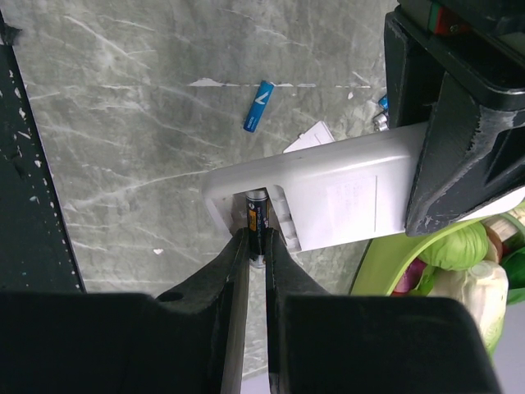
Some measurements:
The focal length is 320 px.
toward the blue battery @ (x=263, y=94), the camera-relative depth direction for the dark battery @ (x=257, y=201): farther
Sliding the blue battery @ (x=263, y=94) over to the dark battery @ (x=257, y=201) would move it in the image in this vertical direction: down.
